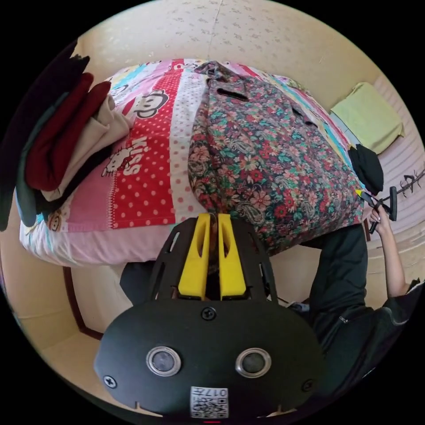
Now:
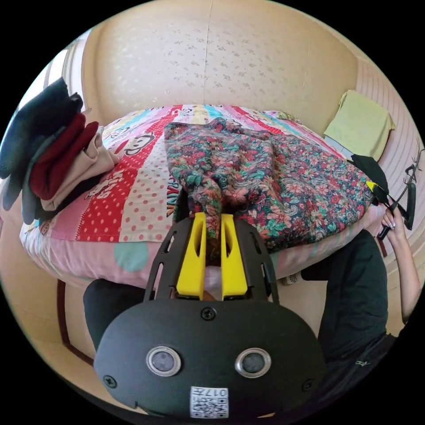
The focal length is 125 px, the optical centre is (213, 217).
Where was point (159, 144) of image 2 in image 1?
[179, 106]
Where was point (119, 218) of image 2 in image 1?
[167, 198]
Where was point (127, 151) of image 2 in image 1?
[138, 112]
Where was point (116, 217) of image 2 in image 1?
[163, 196]
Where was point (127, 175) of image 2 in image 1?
[155, 143]
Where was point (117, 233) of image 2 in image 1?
[171, 214]
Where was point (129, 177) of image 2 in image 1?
[159, 147]
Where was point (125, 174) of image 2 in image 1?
[152, 143]
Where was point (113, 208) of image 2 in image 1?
[155, 186]
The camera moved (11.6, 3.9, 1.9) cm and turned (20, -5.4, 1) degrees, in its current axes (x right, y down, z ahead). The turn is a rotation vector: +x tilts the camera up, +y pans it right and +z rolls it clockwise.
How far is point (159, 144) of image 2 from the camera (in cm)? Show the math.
In image 1: (179, 106)
Lens distortion: too large to triangulate
Depth by eye ≈ 37.8 cm
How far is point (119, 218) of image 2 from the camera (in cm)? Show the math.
In image 1: (167, 198)
Lens distortion: too large to triangulate
Depth by eye ≈ 19.4 cm
